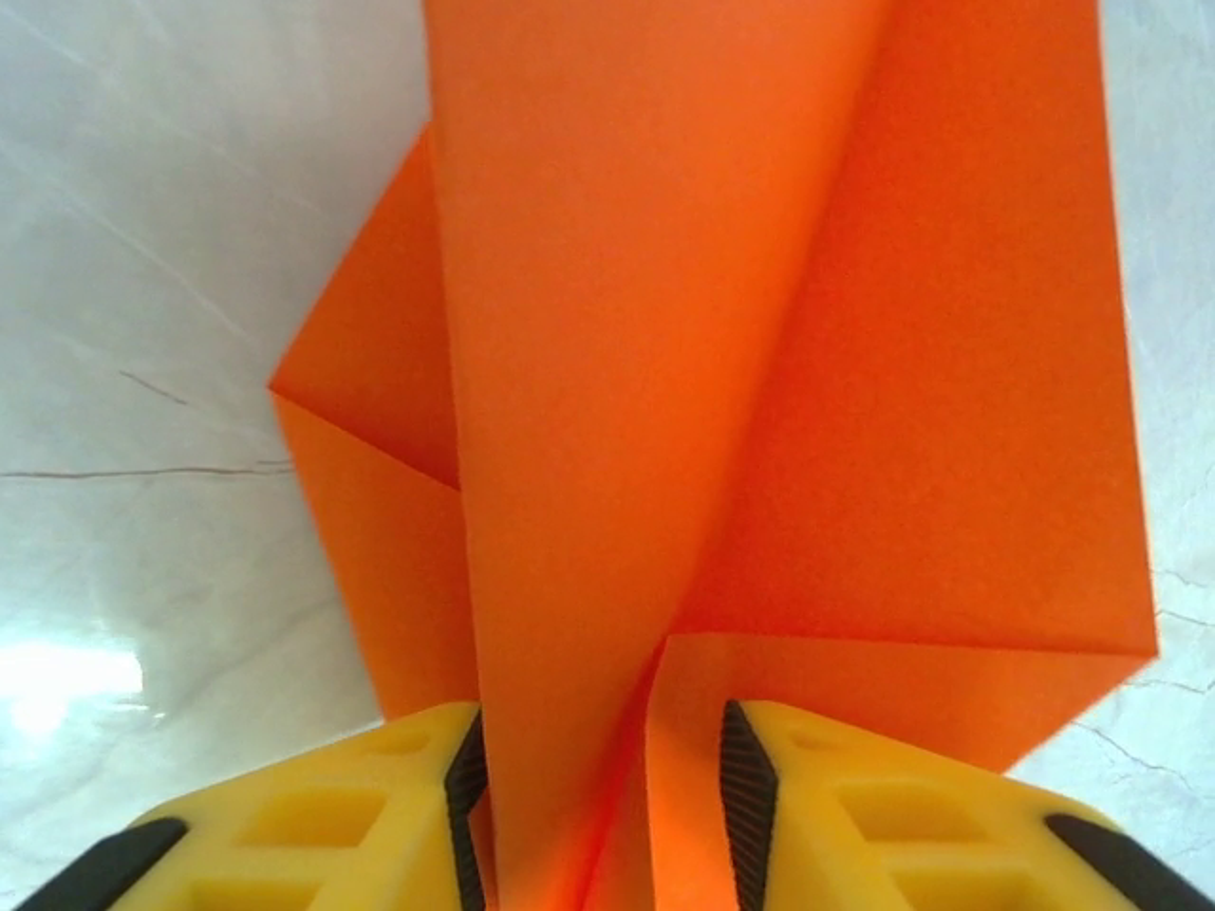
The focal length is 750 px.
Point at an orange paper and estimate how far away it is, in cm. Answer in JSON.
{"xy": [745, 283], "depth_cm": 8.7}
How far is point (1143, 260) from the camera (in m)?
0.128
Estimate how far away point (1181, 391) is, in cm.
14.1
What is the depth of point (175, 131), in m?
0.075
